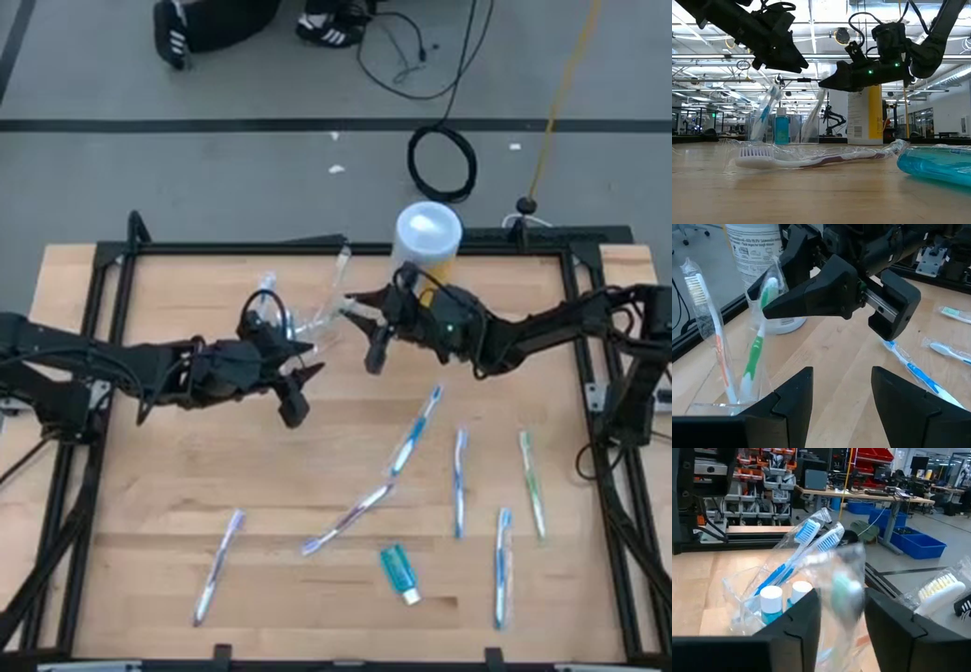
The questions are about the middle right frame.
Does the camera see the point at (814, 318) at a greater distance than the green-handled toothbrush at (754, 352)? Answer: yes
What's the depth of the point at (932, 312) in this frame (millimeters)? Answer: Around 421 mm.
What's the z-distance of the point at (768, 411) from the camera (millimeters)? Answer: Depth: 61 mm.
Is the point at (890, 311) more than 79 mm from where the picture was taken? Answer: yes
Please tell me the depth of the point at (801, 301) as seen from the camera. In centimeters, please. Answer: 16.7 cm.
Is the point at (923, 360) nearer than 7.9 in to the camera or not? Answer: no
